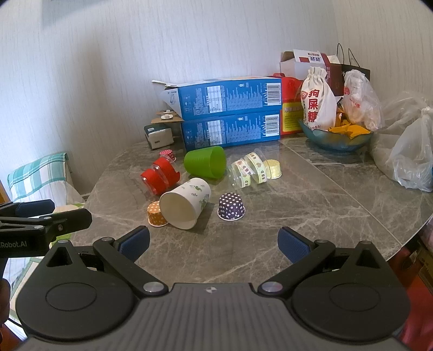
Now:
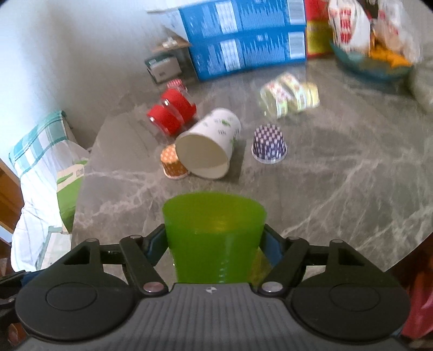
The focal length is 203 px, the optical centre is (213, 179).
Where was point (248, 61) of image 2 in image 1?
[229, 139]
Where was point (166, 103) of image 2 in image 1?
[157, 168]
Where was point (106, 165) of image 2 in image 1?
[101, 209]
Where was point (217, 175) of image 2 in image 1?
[188, 227]
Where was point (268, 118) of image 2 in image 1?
[235, 187]
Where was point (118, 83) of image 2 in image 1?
[119, 142]
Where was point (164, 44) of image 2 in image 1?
[162, 116]
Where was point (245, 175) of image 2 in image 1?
[209, 229]
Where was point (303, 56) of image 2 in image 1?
[277, 134]
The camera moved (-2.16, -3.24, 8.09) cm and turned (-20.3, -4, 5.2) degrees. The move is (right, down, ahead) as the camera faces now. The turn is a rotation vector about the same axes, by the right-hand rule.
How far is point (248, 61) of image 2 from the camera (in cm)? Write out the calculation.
In image 1: (229, 139)
Lens distortion: too large to triangulate
Depth by eye ≈ 44.1 cm
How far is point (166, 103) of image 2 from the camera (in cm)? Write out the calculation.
In image 1: (157, 168)
Lens distortion: too large to triangulate
Depth by eye ≈ 30.6 cm
